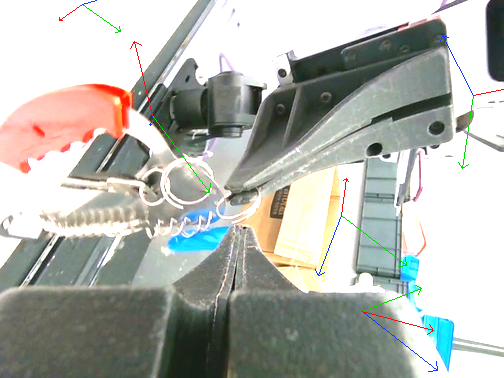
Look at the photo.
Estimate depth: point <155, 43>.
45.2 centimetres

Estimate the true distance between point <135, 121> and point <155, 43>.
37.7 centimetres

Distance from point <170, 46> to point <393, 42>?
41.5 centimetres

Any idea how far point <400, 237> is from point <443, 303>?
59.4 centimetres

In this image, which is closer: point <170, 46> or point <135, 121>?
Point <135, 121>

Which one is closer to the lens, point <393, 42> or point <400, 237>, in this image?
Point <393, 42>

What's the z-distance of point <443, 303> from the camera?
225.2 centimetres

